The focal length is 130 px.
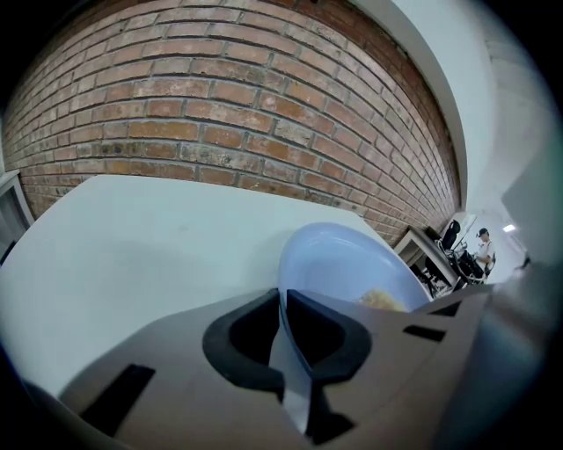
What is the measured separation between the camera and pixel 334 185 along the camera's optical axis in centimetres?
47.1

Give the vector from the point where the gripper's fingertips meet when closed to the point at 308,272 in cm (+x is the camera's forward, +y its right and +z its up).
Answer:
(4.3, 2.5, -0.4)

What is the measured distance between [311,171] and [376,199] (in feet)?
1.294

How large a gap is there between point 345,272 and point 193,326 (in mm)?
191

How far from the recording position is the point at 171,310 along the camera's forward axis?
0.088m

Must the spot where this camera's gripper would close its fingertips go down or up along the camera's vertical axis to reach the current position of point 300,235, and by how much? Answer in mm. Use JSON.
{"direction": "up", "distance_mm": 41}

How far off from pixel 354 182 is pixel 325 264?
45.3 cm

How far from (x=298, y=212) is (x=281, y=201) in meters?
0.049

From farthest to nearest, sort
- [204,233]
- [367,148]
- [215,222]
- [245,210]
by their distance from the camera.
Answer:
1. [367,148]
2. [245,210]
3. [215,222]
4. [204,233]

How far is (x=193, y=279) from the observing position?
119 millimetres

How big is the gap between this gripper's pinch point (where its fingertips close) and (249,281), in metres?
0.055

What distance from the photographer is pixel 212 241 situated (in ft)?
0.538

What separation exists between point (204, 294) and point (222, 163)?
35.2cm

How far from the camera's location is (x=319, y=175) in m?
0.435

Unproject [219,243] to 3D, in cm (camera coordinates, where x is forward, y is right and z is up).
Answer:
(16.6, -8.1, -2.3)

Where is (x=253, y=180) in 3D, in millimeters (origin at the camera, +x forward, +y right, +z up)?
(398, -85, 140)

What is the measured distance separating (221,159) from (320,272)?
1.235 feet

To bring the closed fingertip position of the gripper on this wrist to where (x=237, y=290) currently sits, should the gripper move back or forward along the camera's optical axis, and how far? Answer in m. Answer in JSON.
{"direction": "forward", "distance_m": 0.019}

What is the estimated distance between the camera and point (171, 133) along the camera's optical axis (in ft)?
0.839

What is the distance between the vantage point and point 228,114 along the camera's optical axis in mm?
271

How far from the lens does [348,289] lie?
0.514ft

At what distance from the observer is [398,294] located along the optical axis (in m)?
0.160

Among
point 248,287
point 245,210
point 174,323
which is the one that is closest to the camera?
point 174,323

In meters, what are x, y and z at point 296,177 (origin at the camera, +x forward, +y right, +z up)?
(0.423, 0.050, 0.157)

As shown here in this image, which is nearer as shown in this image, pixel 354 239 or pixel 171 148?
pixel 354 239

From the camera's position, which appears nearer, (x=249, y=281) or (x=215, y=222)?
(x=249, y=281)

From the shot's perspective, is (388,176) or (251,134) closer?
(251,134)
